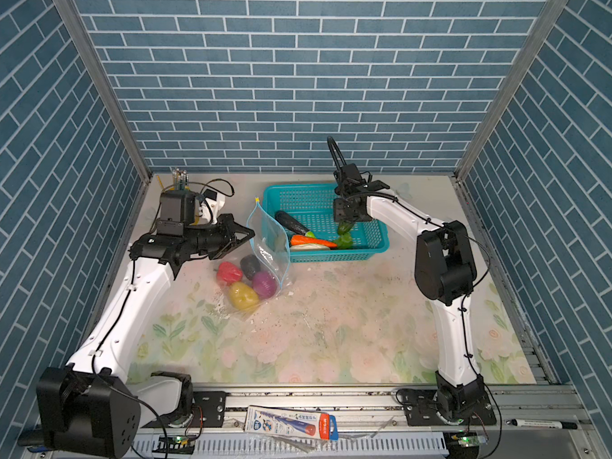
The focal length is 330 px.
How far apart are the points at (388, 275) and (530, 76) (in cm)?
68.7
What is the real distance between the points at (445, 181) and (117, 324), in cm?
115.5
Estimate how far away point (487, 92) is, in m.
1.017
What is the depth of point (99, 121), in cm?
97.9
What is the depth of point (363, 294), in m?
0.937
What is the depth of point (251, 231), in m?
0.762
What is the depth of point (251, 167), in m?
1.255
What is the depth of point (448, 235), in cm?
62.4
